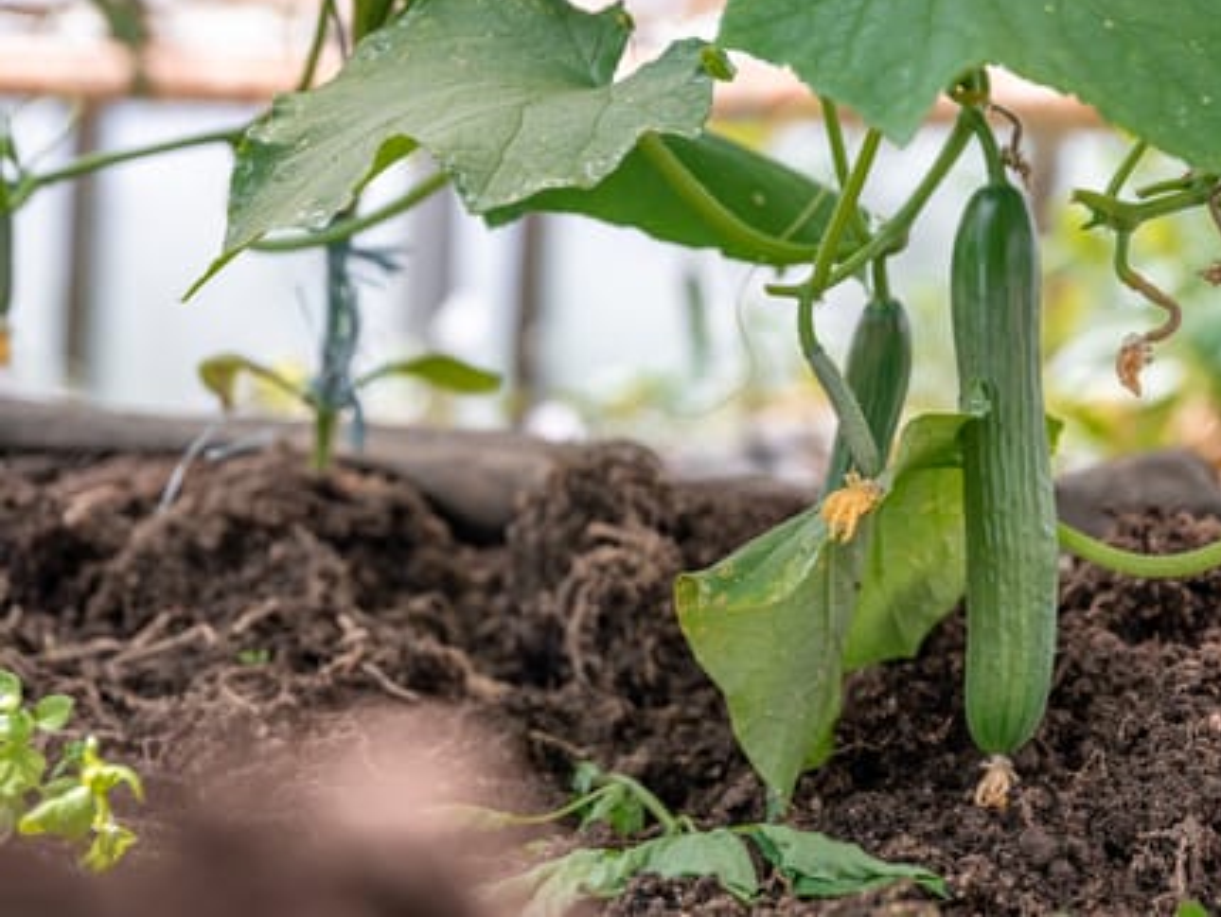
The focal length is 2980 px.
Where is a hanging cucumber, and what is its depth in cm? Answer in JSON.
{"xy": [1003, 467], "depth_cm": 108.8}
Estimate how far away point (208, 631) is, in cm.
133.0
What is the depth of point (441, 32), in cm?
109.9
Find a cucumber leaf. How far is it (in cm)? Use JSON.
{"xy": [467, 103], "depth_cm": 103.1}
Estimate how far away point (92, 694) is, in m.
1.274
